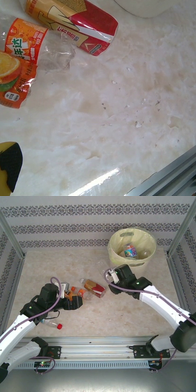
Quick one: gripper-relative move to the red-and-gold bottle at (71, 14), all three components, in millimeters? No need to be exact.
left 60 mm; up 47 mm; forward 217 mm
